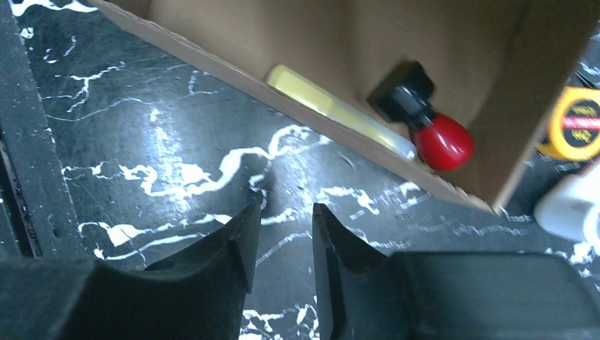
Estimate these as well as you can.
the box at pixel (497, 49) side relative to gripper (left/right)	right
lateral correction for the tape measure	right
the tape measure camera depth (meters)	0.24
